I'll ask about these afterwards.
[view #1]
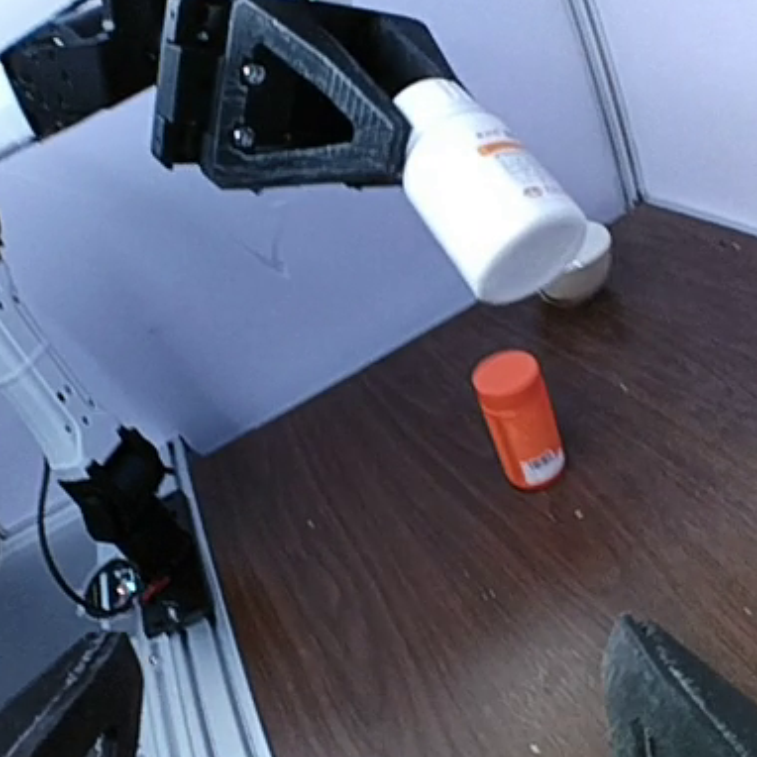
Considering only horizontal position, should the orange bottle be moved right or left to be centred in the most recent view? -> Left
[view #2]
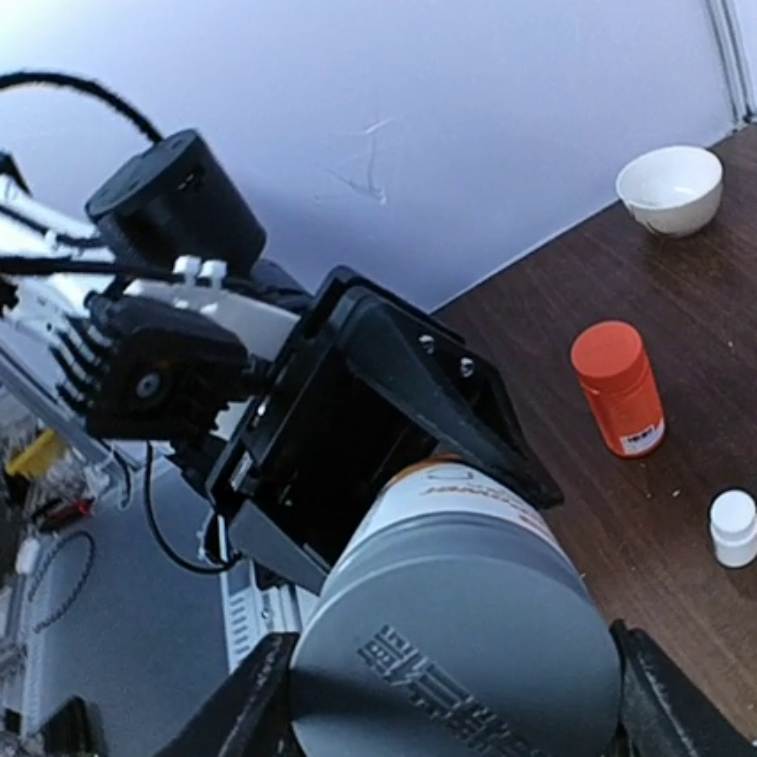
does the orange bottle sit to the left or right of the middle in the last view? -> Right
